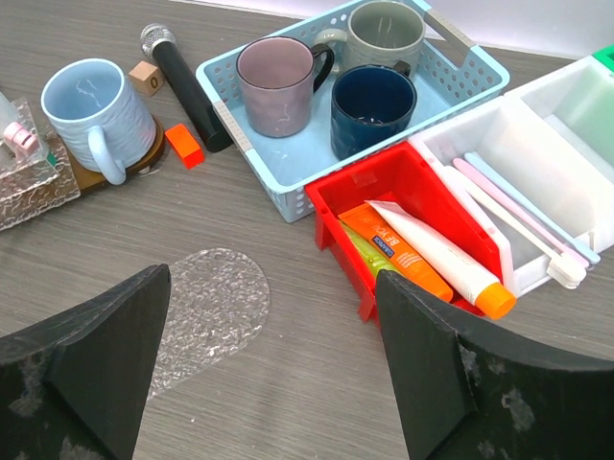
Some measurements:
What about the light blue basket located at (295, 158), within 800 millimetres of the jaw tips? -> Yes.
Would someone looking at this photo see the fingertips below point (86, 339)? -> No.
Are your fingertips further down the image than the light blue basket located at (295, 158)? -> Yes.
